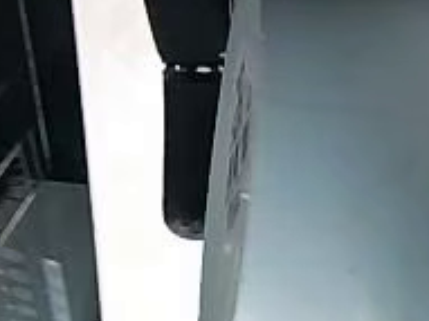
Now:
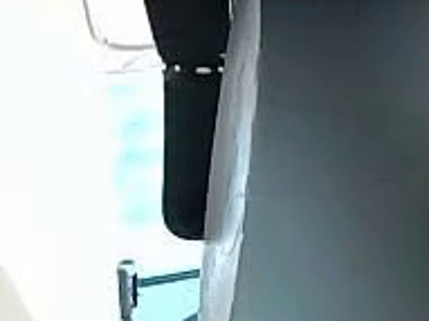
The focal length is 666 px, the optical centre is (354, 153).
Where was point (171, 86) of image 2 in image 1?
on the gripper
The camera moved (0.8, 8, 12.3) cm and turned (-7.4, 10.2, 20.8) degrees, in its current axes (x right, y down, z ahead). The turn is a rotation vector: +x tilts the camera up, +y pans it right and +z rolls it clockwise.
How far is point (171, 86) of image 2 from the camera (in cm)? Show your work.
Same point in image 1: it moves with the camera, so can't triangulate
Estimated depth ~ 13.1 cm
